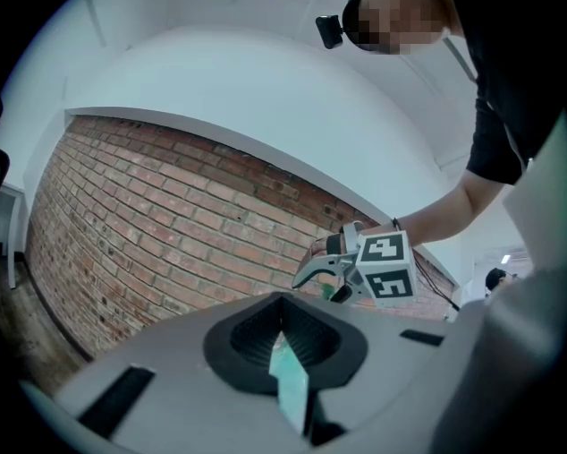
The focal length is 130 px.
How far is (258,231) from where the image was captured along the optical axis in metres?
0.500

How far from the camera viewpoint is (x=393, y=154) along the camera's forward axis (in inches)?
25.90

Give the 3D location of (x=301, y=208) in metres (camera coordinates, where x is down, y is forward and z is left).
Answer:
(-0.079, 0.565, -0.077)

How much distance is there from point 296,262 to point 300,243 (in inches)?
3.19

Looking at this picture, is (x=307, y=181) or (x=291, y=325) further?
(x=307, y=181)

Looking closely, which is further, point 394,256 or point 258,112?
point 258,112

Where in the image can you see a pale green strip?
(291, 383)

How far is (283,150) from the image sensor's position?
41.6cm

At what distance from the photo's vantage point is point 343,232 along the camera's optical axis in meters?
0.223

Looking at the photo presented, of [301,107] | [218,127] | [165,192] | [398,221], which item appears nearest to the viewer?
[398,221]

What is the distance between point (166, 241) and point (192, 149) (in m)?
0.390

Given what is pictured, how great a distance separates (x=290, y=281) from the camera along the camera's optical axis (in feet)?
1.661

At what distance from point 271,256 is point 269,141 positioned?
0.406 m

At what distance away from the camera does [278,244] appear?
0.515 metres

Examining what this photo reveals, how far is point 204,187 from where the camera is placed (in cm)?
46.3

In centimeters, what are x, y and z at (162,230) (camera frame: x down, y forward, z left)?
(1.3, 39.6, 44.2)

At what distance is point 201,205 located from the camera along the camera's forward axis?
0.452m

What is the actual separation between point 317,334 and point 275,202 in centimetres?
49.7
